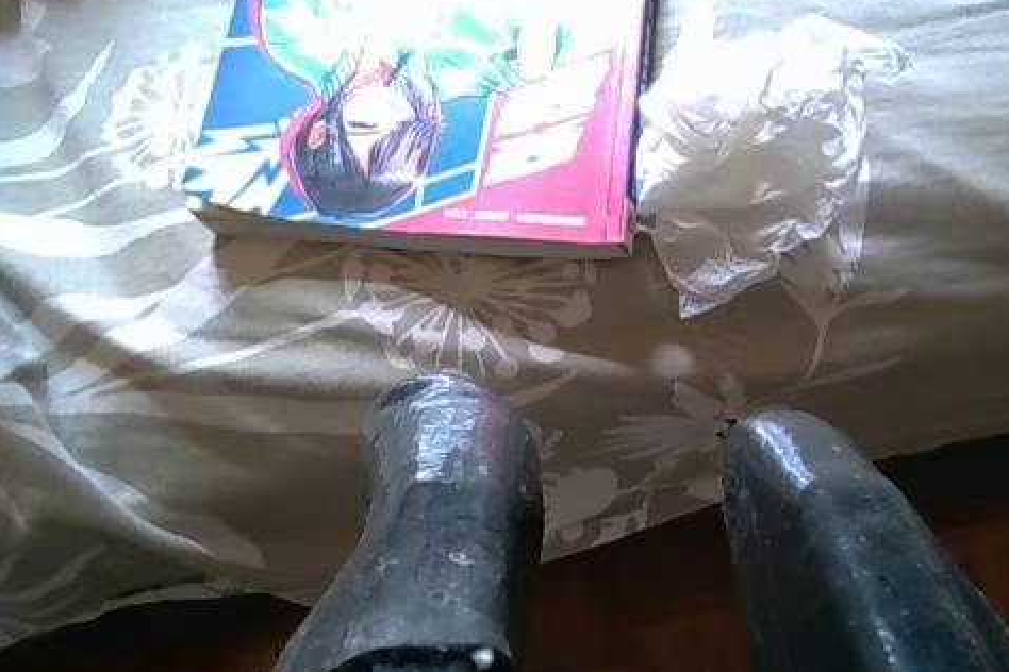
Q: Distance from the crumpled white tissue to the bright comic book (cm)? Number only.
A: 11.5
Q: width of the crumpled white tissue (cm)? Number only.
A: 7.4
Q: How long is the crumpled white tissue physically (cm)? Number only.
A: 11.4
